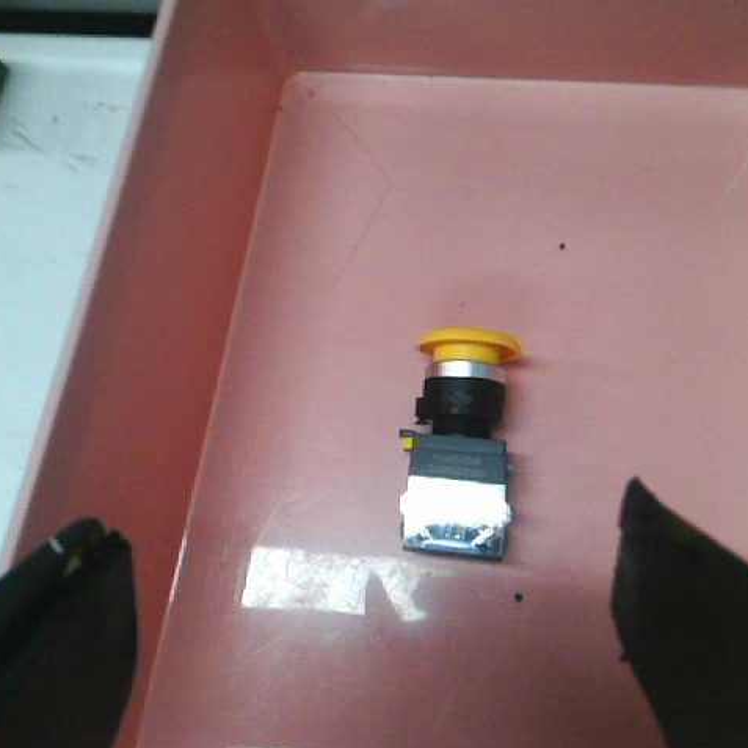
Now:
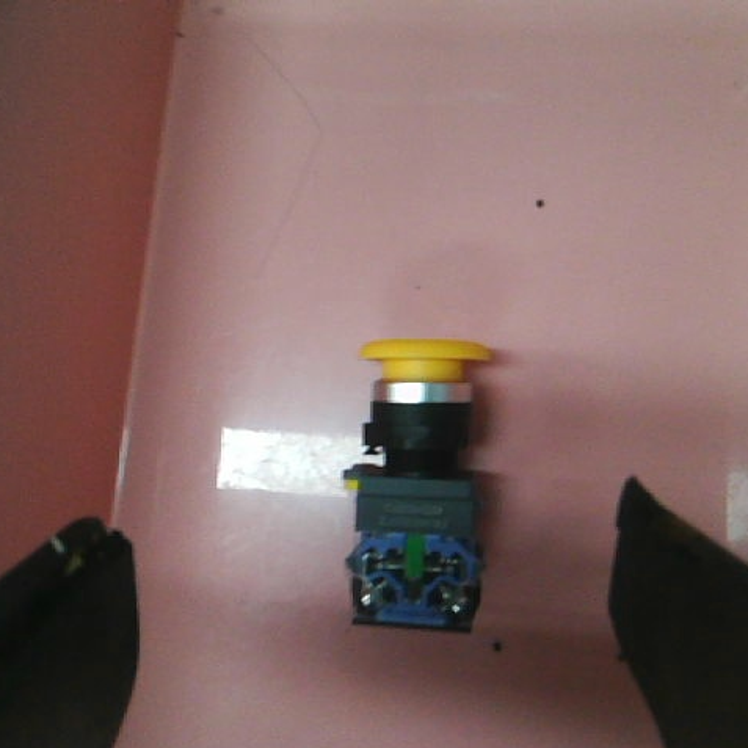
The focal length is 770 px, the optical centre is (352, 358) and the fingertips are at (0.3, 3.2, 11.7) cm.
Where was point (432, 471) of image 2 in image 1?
[473, 433]
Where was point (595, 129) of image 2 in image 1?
[606, 195]
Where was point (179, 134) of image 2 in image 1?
[274, 180]
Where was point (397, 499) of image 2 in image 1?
[444, 452]
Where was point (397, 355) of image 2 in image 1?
[448, 338]
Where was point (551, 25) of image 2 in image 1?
[573, 120]
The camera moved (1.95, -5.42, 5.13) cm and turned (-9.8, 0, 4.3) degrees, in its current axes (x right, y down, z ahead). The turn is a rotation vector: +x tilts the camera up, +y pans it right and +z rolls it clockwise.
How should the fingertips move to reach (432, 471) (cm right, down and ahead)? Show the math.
Match in image 1: (473, 433)
Lens distortion: small
Without the rotation = (473, 433) rotated by (9.8, 0, -4.3) degrees = (473, 292)
Disparity in y = 292 - 471 = -179 px
Pixels from centre = 292 - 358 = -66 px
Depth = (focal length · move down - pixels from centre · move ahead) / disparity = (770 · (-5.42) - (-66) · 5.13) / (-179) = (-4173.4 - (-338.58)) / (-179) = -3834.82 / (-179) = 21.4 cm
Right of the camera = (x - centre x) · depth / focal length = (432 - 352) · 21.4 / 770 = 2.2 cm
Down from the camera = (y - centre y) · depth / focal length = (471 - 358) · 21.4 / 770 = 3.1 cm
Offset = (right, down, depth) - fingertips = (2.2, 3.1, 21.4) - (0.3, 3.2, 11.7) = (1.9, -0.1, 9.7) cm
Between the fingers? no
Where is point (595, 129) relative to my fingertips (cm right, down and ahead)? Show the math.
Match in image 1: (606, 195)
Lens distortion: small
Without the rotation = (606, 195) rotated by (9.8, 0, -4.3) degrees = (601, 31)
Disparity in y = 31 - 129 = -98 px
Pixels from centre = 31 - 358 = -327 px
Depth = (focal length · move down - pixels from centre · move ahead) / disparity = (770 · (-5.42) - (-327) · 5.13) / (-98) = (-4173.4 - (-1677.51)) / (-98) = -2495.89 / (-98) = 25.5 cm
Right of the camera = (x - centre x) · depth / focal length = (595 - 352) · 25.5 / 770 = 8.0 cm
Down from the camera = (y - centre y) · depth / focal length = (129 - 358) · 25.5 / 770 = -7.6 cm
Offset = (right, down, depth) - fingertips = (8.0, -7.6, 25.5) - (0.3, 3.2, 11.7) = (7.7, -10.8, 13.8) cm
Between the fingers? no
